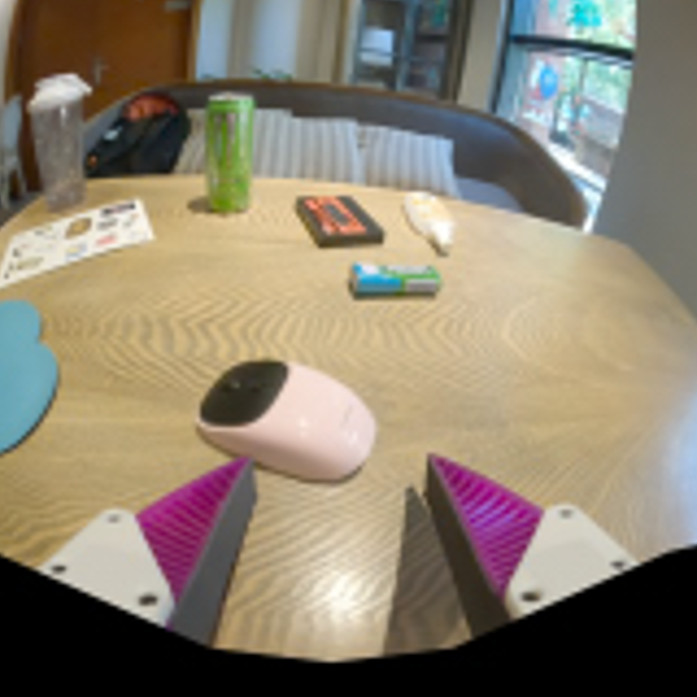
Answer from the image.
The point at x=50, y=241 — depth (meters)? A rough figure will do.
0.36

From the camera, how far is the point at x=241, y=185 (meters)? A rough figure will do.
0.43

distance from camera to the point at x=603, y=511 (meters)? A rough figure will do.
0.20

